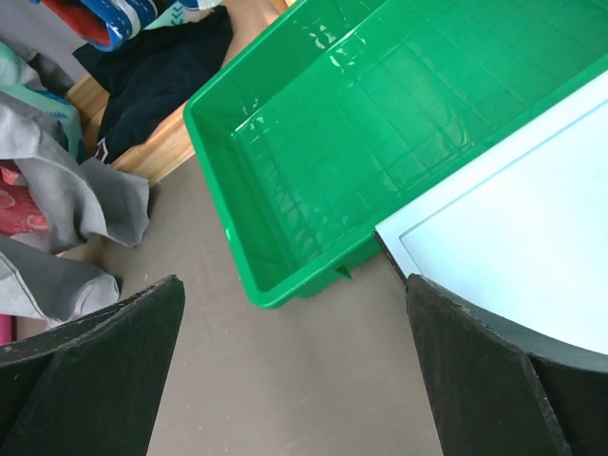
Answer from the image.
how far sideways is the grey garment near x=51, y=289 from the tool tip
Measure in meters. Left 0.249 meters
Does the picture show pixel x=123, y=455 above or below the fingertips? Below
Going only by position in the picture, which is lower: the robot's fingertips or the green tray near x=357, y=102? The robot's fingertips
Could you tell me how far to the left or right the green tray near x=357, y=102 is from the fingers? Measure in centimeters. Right 5.5 centimeters
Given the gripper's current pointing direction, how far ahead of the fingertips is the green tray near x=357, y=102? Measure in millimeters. ~237 millimeters
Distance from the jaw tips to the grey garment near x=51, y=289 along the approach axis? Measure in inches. ~4.5 inches
